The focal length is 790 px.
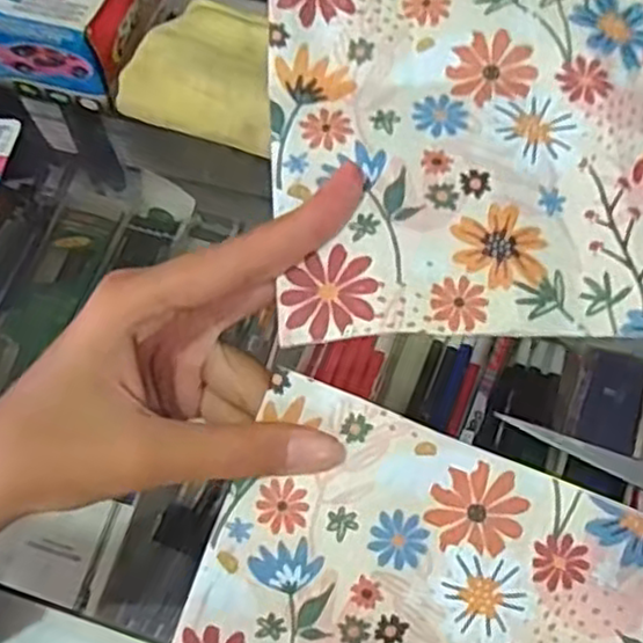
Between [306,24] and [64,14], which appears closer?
[306,24]

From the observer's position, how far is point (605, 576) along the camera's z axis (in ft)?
0.767

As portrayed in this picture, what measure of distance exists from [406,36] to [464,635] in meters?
0.191

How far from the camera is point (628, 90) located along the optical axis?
25.4 centimetres

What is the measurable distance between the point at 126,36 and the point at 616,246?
30.0cm

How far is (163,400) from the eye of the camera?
261 millimetres

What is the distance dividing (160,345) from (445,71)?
5.07 inches

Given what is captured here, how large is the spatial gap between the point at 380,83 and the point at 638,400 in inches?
15.55

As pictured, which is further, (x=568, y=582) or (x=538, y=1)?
(x=538, y=1)

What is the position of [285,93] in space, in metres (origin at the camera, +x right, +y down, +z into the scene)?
(-0.011, -0.075, 0.257)

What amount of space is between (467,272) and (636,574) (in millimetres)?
103

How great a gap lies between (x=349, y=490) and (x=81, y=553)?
0.326 meters

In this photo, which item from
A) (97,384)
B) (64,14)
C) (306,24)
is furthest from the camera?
(64,14)

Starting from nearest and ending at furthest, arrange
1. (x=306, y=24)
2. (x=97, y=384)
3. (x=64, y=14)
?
1. (x=97, y=384)
2. (x=306, y=24)
3. (x=64, y=14)

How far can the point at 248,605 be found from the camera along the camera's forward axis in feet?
0.795

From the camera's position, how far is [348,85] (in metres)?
0.258

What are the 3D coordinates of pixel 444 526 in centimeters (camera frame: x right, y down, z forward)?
(3.7, 6.1, 23.6)

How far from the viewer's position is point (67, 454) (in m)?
0.237

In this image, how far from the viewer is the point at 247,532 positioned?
9.50 inches

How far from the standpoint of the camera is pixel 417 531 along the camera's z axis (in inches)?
9.31

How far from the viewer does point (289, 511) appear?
0.787 ft

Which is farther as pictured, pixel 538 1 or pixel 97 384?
pixel 538 1

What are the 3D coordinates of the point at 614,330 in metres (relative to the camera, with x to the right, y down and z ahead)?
(0.084, 0.003, 0.223)
